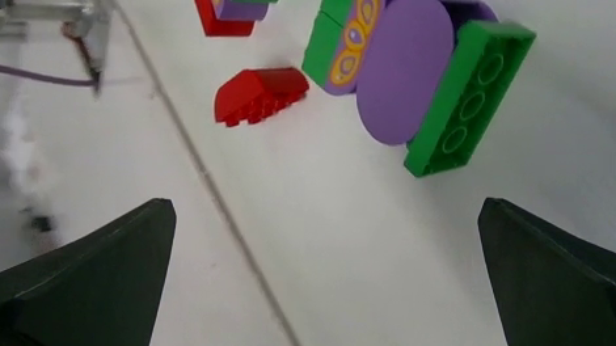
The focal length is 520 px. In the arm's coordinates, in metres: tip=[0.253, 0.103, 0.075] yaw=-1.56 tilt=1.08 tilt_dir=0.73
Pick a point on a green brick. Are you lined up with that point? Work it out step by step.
Green brick: pixel (492, 49)
Spot straight below the gripper: (502, 173)
Gap right in the image: about 0.009 m
Gap up in the image: about 0.048 m
Image right, in the arm's axes = (cos(yaw), sin(yaw)) = (cos(-1.56), sin(-1.56)) = (0.011, -1.000)
Image up, in the arm's axes = (-sin(yaw), cos(yaw)) = (1.000, 0.011)
Move = gap right * image right + gap up * image up = 0.009 * (0.011, -1.000) + 0.048 * (1.000, 0.011) = (0.048, -0.008) m
Goal = tip + move = (0.253, 0.103) + (0.048, -0.008) = (0.301, 0.095) m
Length of the move = sqrt(0.048^2 + (-0.008)^2) = 0.049 m
Lined up (within 0.02 m)? 0.049 >= 0.02, so no
